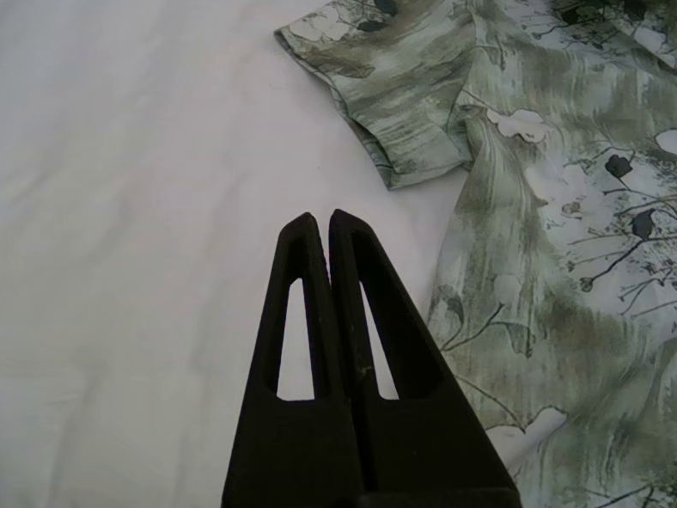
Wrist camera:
The camera depth at the spot at pixel (326, 10) is 0.444m.
The camera depth at the spot at pixel (174, 502) is 0.275m.
Between the spot at pixel (87, 35) and the spot at pixel (173, 349), the one lying at greater depth is the spot at pixel (87, 35).
In camera coordinates, the spot at pixel (604, 188) has a depth of 0.350m.
The distance between the lens and the spot at pixel (585, 180) is 0.357m.
The image puts the spot at pixel (642, 251) at a depth of 0.322m.
